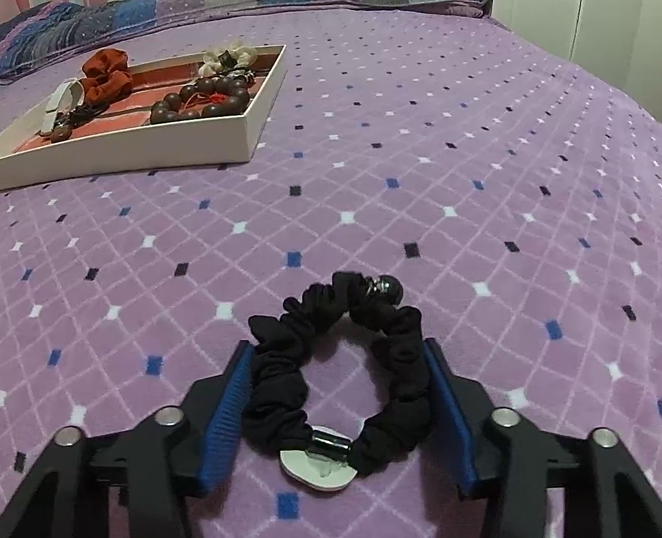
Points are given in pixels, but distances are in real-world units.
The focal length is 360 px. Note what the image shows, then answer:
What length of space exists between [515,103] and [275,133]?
0.258 meters

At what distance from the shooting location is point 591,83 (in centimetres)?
45.1

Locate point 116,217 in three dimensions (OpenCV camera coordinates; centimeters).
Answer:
(-12.8, -3.0, 18.5)

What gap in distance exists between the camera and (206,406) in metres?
0.080

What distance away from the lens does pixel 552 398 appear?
0.106m

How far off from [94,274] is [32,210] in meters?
0.119

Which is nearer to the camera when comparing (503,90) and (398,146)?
(398,146)

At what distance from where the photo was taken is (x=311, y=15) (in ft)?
2.619

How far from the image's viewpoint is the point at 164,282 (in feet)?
0.488

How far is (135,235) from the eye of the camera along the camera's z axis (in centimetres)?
17.3

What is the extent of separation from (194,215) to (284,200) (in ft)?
0.166

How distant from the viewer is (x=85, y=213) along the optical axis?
0.623 feet

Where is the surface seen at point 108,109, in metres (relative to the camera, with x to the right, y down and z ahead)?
(-0.266, -0.188, 0.338)

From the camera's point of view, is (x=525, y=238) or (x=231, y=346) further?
(x=525, y=238)

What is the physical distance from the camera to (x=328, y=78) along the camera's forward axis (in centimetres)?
35.8

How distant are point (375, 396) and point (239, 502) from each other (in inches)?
2.18

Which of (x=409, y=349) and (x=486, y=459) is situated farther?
(x=409, y=349)
